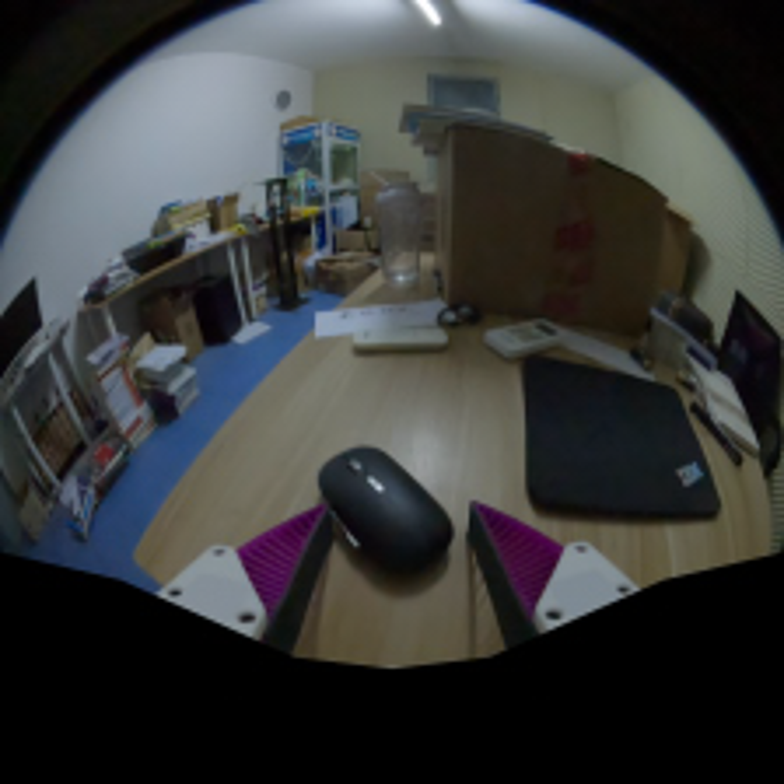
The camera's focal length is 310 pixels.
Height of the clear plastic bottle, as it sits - 19.6 centimeters.
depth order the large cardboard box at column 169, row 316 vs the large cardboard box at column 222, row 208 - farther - The large cardboard box at column 222, row 208.
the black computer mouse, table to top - 3.3 centimeters.
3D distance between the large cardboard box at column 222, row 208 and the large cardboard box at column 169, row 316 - 98.1 centimeters.
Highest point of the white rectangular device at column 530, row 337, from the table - 1.8 centimeters.
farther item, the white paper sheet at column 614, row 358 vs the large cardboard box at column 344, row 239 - The large cardboard box.
